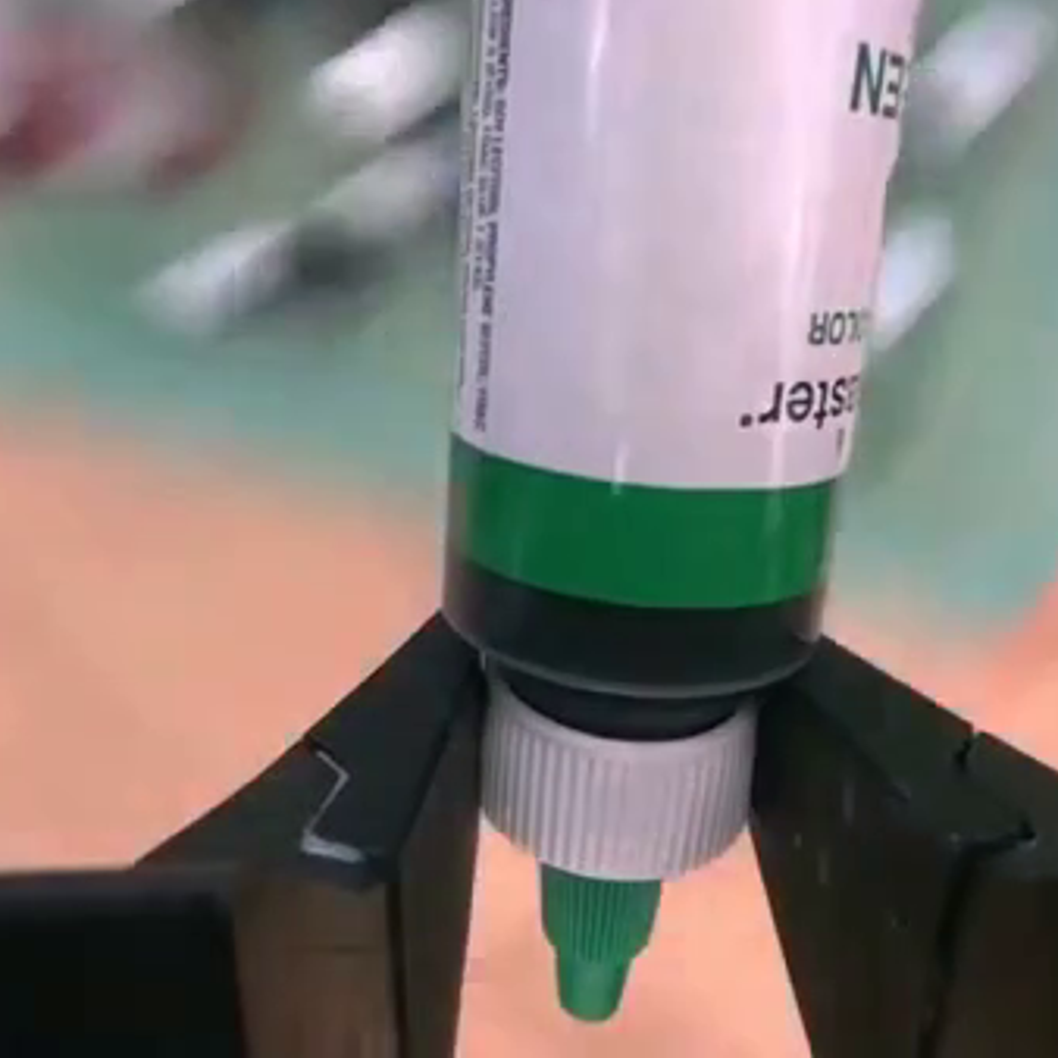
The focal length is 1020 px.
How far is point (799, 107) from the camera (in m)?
0.072
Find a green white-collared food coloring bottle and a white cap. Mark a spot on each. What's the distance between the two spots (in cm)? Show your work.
Green white-collared food coloring bottle: pixel (693, 57), depth ≈ 7.0 cm
White cap: pixel (621, 809), depth ≈ 8.7 cm
Offset across the image ≈ 5.7 cm
Depth offset = 8.7 - 7.0 = 1.7 cm
Distance = √(offset across the image² + depth offset²) = √(5.7² + 1.7²) = 5.9 cm
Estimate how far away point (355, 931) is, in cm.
5.1
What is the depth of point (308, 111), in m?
0.229
